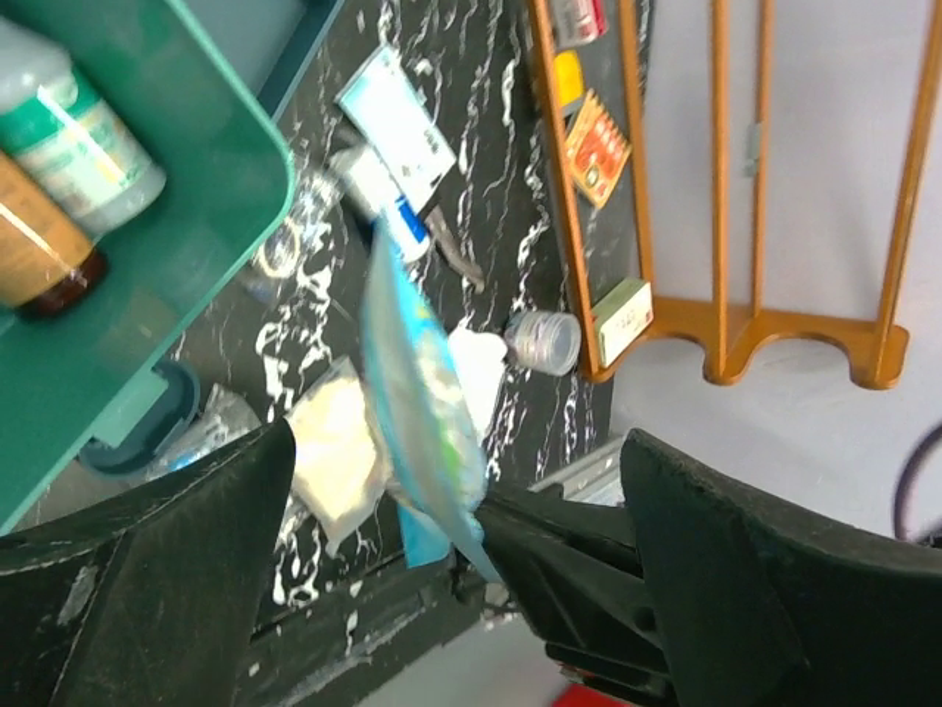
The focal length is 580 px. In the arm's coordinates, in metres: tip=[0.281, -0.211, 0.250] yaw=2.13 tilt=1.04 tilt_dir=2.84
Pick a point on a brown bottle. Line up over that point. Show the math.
Brown bottle: at (50, 265)
Going straight down, the gripper lands at: (377, 407)
Offset right in the picture ~ -0.028 m
Offset up in the picture ~ 0.032 m
Picture right, in the arm's axes = (cos(yaw), sin(yaw)) = (cos(2.13), sin(2.13)) = (-0.531, 0.848)
Picture up, in the arm's axes = (-sin(yaw), cos(yaw)) = (-0.848, -0.531)
Move = offset right * picture right + offset up * picture up = -0.028 * (-0.531, 0.848) + 0.032 * (-0.848, -0.531) = (-0.012, -0.041) m
Target = tip + move = (0.281, -0.211) + (-0.012, -0.041) = (0.269, -0.252) m
Length of the move = sqrt((-0.012)**2 + (-0.041)**2) = 0.043 m
Lined up before the move (within 0.02 m)? 0.043 >= 0.02, so no
